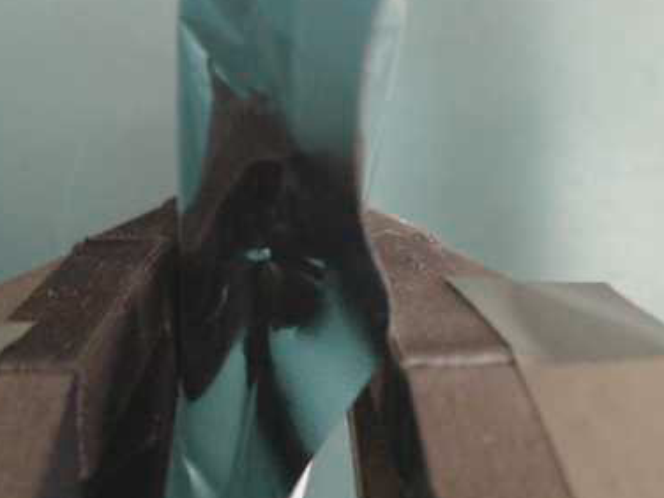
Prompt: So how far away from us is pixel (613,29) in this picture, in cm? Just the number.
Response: 20.0

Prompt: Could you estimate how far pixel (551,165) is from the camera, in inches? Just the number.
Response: 7.4

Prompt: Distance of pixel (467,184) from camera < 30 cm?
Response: Yes

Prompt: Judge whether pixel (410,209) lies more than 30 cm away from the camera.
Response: No

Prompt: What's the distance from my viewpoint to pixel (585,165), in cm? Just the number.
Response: 18.7

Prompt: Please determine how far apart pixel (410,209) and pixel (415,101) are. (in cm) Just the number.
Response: 2.1

